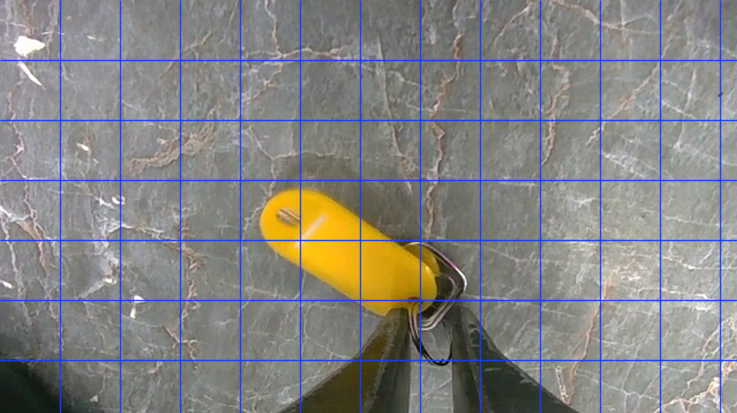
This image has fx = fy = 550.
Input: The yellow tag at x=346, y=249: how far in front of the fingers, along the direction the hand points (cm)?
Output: about 0.7 cm
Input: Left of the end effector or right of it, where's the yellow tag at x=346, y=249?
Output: left
